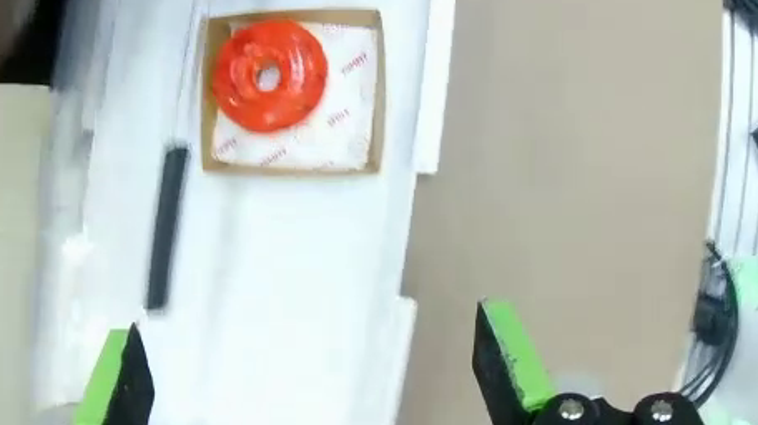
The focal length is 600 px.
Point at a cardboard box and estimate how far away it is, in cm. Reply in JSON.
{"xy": [226, 27], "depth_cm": 48.2}
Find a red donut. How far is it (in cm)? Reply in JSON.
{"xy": [283, 45], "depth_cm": 46.6}
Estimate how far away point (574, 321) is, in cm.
44.7
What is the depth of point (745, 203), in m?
0.547
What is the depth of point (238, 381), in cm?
48.2
